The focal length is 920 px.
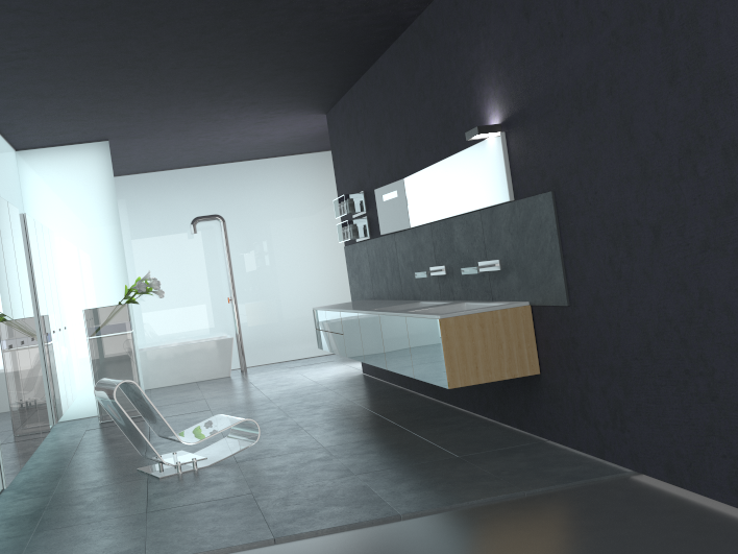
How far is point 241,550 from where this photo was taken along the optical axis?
5.37 meters

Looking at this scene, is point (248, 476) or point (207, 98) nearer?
point (248, 476)

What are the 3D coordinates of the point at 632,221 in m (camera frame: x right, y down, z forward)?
(1.54, -0.32, 5.55)

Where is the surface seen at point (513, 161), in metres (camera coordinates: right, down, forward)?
(1.09, -0.88, 7.11)

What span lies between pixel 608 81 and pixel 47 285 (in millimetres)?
7110

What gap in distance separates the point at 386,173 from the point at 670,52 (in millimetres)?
5889

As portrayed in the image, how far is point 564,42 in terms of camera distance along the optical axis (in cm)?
605

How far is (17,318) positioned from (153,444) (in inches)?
92.8

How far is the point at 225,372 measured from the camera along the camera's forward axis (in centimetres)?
1559

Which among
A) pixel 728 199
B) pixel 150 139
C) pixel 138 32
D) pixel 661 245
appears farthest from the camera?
pixel 150 139

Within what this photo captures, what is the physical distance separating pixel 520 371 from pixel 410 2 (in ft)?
11.3

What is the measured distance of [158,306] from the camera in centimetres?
1651

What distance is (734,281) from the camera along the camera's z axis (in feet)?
15.4

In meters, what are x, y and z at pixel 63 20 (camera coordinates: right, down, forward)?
(-2.41, -2.03, 7.17)

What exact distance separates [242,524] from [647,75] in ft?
11.9

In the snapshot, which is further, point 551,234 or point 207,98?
point 207,98

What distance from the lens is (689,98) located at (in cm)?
484

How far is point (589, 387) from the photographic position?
6398 millimetres

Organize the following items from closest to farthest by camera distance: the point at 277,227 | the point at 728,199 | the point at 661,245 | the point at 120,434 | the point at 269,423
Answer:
1. the point at 728,199
2. the point at 661,245
3. the point at 269,423
4. the point at 120,434
5. the point at 277,227

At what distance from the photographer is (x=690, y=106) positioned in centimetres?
484

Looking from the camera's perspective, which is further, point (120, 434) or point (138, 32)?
point (120, 434)

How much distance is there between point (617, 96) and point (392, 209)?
495cm

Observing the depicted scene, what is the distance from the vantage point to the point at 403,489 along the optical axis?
6.25 metres
